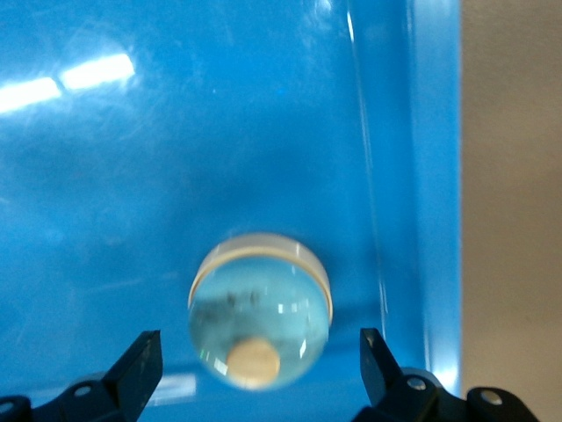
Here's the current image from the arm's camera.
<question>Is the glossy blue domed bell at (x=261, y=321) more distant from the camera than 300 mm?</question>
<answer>no</answer>
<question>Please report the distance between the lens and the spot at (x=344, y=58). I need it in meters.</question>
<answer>0.122 m</answer>
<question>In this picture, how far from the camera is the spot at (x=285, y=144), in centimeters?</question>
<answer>13.5 cm</answer>
